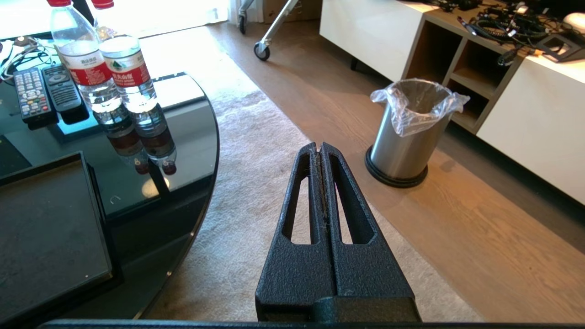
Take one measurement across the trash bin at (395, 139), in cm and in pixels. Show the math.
Physical size ≈ 36.5 cm
Opposite edges: (374, 177), (428, 81)
Apparent size = √((428 - 374)² + (177 - 81)²) = 110 px
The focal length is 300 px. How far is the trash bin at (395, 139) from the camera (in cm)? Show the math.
Distance = focal length × physical size / apparent size = 300 × 36.5 / 110 = 99.5 cm
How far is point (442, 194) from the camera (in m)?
1.04
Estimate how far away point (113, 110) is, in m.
0.58
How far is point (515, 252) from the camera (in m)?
0.90
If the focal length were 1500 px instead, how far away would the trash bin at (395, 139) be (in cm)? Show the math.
Distance = focal length × physical size / apparent size = 1500 × 36.5 / 110 = 497.7 cm
